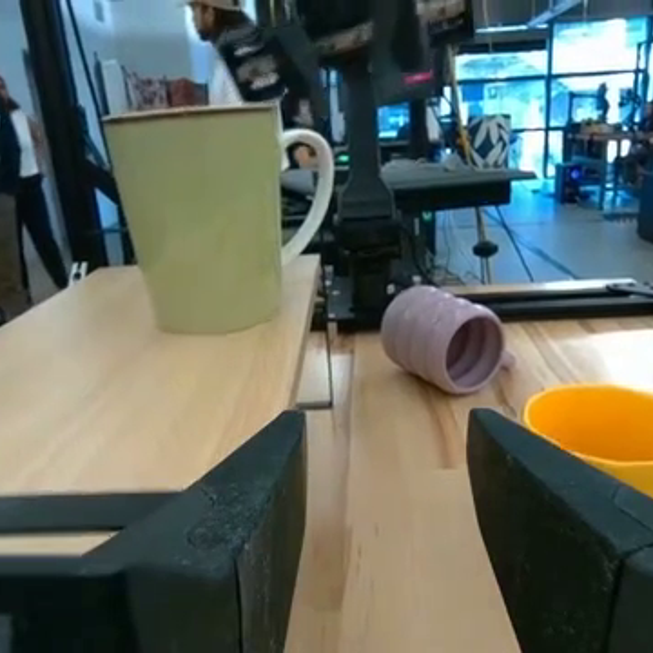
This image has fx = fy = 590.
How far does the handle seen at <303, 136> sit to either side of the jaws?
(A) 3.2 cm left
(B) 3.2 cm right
A
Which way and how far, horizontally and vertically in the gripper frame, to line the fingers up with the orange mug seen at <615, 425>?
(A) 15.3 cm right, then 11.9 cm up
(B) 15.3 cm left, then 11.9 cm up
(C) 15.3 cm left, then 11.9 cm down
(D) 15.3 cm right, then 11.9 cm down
D
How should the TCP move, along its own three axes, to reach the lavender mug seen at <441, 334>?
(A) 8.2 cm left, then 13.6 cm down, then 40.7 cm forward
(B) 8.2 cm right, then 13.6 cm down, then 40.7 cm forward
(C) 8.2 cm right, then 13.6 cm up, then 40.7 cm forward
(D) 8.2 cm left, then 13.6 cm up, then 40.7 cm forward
B
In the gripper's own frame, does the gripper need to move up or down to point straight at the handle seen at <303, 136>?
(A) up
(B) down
A
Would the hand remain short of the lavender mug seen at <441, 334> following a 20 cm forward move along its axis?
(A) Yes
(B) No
A
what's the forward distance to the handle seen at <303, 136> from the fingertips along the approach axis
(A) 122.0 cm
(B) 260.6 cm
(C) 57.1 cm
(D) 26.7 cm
D
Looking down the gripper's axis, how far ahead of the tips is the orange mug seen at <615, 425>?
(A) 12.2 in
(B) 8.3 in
B
